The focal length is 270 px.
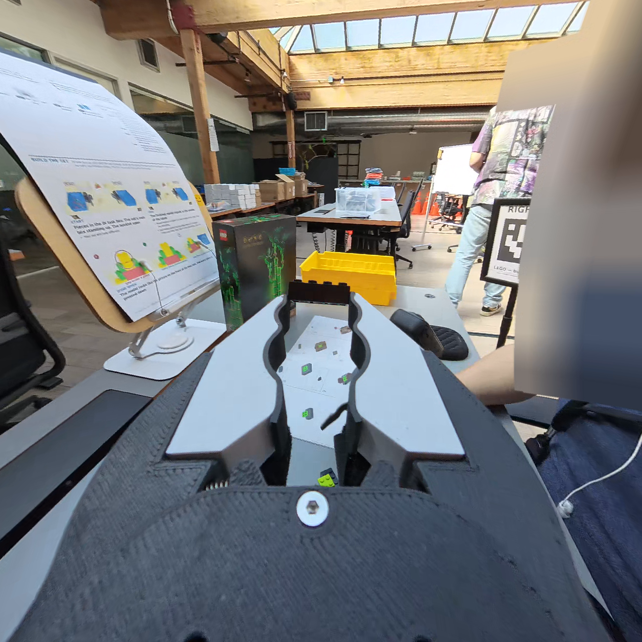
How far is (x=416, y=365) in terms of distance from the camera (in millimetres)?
88

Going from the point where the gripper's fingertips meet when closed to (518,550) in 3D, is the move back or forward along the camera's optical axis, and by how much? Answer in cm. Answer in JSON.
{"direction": "back", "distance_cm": 10.5}

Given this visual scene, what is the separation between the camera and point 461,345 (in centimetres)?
60.0

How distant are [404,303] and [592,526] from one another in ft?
2.031

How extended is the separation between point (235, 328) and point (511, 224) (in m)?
1.002

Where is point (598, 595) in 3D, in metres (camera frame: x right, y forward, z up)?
(0.260, 0.253, -0.258)

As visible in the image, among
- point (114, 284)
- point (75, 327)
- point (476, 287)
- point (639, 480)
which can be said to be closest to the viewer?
point (639, 480)

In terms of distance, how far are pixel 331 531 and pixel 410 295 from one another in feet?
2.999

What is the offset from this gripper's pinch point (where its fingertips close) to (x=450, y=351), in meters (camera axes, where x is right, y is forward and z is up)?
(0.279, 0.426, -0.081)

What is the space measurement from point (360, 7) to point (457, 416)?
5.037 meters

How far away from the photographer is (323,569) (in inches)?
1.69

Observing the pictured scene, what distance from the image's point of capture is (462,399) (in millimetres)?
76

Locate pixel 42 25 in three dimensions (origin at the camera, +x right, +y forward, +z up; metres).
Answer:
(-3.253, 3.144, 3.445)

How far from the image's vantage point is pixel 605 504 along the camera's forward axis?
0.283 metres

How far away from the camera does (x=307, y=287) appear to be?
5.48 inches

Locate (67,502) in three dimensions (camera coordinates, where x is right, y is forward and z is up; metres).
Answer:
(-0.300, 0.318, -0.214)

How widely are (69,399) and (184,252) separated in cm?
32.2

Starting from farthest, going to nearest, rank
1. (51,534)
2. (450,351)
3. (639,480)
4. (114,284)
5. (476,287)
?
(476,287), (450,351), (114,284), (51,534), (639,480)

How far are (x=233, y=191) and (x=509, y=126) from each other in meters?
2.718

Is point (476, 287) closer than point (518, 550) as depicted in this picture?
No

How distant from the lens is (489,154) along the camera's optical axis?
73.69 inches

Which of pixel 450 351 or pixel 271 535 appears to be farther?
pixel 450 351

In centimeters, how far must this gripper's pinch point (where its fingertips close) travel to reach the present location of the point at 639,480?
36.8

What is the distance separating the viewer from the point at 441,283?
3.179 metres

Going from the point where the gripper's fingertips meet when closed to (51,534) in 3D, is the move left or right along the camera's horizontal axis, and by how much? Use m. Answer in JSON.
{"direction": "left", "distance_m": 0.289}

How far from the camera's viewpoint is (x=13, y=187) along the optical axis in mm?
3073

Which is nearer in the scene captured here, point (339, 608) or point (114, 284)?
point (339, 608)
